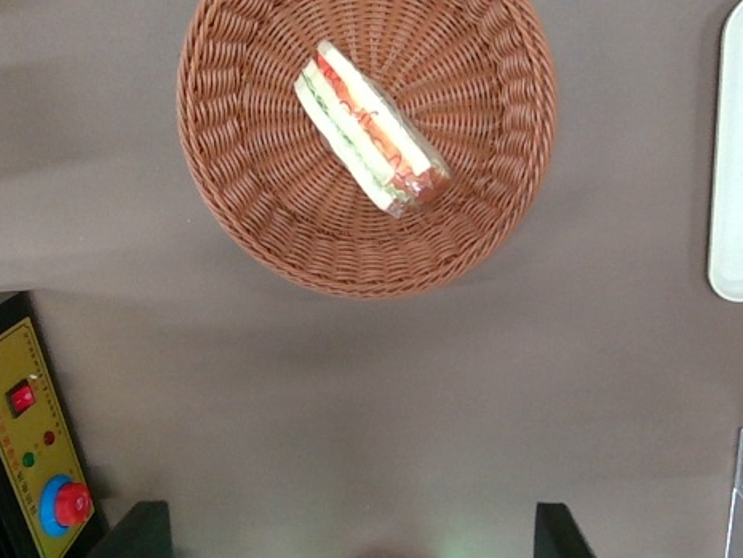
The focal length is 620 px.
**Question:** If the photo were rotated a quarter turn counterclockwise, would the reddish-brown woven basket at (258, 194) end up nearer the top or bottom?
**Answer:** bottom

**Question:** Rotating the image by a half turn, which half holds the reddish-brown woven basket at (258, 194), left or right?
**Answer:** right

